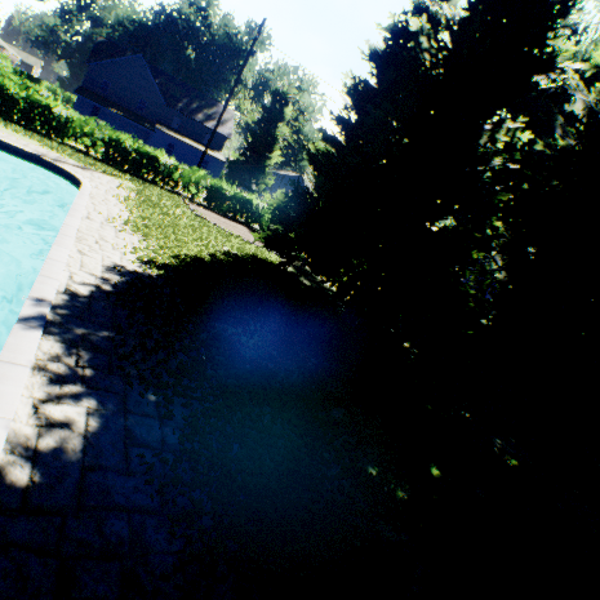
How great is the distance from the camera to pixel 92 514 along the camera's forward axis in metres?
3.20

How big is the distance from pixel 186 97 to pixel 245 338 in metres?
59.1

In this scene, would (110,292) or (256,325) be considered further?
(256,325)

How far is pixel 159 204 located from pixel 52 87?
71621 mm

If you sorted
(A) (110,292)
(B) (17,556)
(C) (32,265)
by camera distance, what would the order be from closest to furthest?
(B) (17,556) → (A) (110,292) → (C) (32,265)

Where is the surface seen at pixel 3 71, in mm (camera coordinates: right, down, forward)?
(-24962, -19119, 30746)

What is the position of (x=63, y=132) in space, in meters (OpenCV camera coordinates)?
(-12.93, -9.14, 20.63)

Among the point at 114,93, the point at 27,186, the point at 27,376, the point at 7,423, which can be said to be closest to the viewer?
the point at 7,423

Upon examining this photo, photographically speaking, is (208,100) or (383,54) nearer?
(383,54)

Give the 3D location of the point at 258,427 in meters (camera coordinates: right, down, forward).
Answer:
(-0.55, 1.59, 5.38)

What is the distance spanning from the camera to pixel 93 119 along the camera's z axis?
21.1m

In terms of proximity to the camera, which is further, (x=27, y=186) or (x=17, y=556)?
(x=27, y=186)

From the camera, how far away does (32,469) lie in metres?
3.25

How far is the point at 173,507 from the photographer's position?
12.0 ft

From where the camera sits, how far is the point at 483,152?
13.1 metres

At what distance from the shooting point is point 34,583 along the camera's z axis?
8.53 ft

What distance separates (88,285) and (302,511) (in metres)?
4.85

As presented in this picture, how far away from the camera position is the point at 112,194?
1483 centimetres

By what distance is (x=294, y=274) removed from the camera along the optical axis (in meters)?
18.0

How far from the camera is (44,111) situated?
19.9 meters

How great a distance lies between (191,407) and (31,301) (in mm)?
2615

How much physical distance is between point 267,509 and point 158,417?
1.50 metres

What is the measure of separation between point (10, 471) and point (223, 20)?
8678cm
